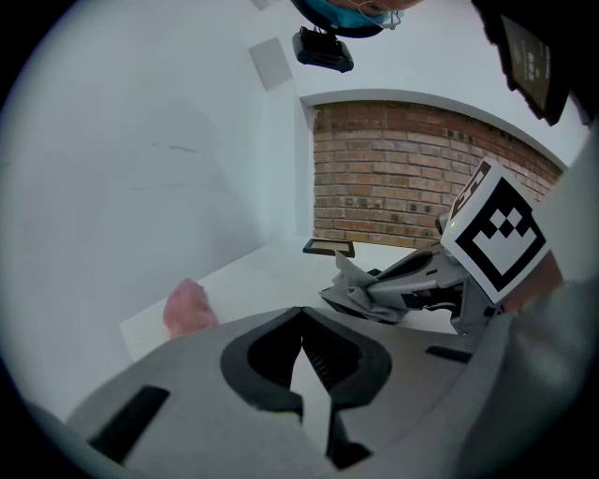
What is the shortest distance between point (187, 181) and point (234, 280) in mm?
281

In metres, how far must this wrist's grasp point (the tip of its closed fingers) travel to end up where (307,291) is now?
0.141

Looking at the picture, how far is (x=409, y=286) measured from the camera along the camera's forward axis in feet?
0.370

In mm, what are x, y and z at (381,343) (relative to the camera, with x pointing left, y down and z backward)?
(-40, 51, -54)

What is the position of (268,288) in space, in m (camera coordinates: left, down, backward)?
(0.061, 0.093, -0.251)

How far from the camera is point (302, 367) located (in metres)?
0.115

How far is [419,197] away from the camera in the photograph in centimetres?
55.4

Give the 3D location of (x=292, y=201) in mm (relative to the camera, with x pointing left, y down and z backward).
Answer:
(35, -161, -588)

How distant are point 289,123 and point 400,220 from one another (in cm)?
68.8

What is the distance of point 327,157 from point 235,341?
0.800m

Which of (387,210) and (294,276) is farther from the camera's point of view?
(387,210)

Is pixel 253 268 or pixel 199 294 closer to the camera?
pixel 199 294

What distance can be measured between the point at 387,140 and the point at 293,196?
1.811ft

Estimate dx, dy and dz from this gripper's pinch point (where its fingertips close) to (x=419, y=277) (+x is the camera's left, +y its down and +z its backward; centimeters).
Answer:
(-10.9, -1.6, -0.2)

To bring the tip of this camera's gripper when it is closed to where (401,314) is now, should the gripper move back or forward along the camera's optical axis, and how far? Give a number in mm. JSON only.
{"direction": "forward", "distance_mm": 33}

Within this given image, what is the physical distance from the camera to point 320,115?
61.7 centimetres

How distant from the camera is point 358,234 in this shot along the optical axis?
0.714m

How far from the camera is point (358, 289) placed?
0.168 m

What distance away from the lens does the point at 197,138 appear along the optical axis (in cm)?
28.7

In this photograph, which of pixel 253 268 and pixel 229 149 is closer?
pixel 253 268

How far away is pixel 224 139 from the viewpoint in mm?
367

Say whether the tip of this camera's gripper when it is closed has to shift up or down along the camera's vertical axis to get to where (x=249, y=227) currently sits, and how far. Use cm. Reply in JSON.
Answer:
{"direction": "up", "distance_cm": 9.8}

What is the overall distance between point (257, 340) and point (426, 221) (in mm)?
837

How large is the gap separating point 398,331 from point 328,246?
390mm

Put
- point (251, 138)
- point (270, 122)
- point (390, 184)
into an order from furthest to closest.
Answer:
point (390, 184)
point (270, 122)
point (251, 138)

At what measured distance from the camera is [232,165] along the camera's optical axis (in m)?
0.420

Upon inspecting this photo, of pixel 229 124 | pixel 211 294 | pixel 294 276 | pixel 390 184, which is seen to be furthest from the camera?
pixel 390 184
